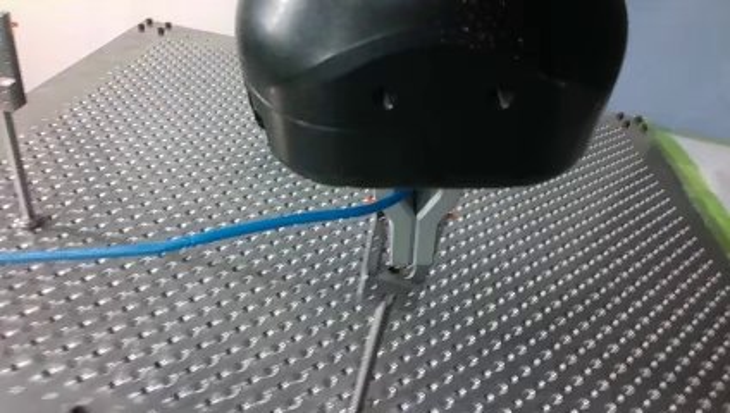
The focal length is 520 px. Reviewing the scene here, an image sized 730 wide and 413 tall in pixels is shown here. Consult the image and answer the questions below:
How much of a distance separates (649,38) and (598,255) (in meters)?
0.487

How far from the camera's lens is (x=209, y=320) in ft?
1.229

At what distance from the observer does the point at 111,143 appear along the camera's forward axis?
54.1cm

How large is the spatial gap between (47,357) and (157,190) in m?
0.196

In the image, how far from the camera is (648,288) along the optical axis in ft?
1.636

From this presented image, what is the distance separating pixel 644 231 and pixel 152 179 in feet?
1.712

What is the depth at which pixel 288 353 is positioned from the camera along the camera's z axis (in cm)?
36.3

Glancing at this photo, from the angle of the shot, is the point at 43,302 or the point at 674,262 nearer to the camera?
the point at 43,302

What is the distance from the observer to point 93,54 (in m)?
0.712

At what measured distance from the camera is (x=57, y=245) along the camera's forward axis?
41.0 centimetres

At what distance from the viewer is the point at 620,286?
1.621ft

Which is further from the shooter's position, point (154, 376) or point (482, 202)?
point (482, 202)

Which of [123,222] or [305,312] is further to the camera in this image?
[123,222]

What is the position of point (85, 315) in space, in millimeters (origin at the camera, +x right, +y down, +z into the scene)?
(-194, 67, 359)

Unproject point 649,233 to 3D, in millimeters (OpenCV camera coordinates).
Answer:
(311, 17, 583)

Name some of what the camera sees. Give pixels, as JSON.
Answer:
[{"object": "blue cable", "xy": [173, 248]}]

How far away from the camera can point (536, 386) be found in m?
0.380

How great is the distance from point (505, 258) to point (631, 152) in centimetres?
38.6
